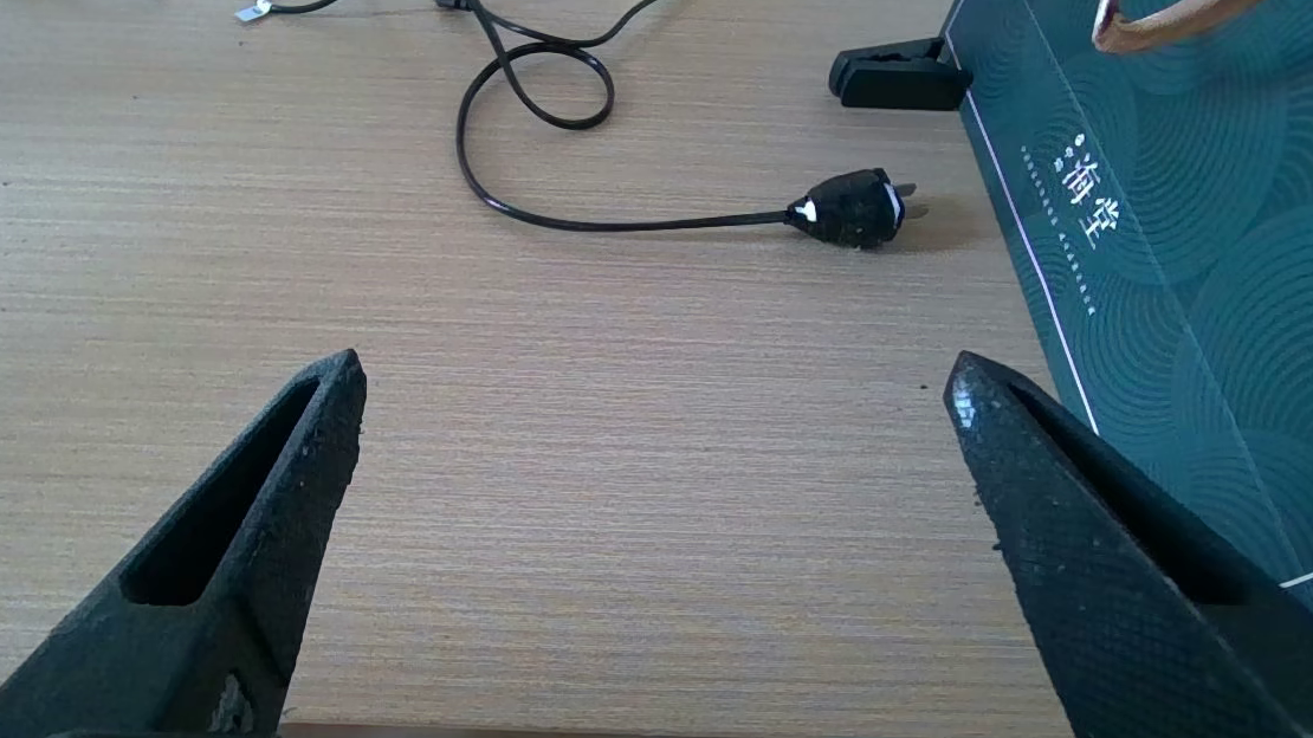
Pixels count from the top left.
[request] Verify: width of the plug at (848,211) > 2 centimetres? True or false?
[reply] true
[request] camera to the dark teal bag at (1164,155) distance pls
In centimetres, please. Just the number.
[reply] 27.2
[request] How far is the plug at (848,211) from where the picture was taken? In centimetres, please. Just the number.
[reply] 34.5
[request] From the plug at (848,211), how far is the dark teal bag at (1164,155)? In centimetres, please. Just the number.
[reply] 11.7
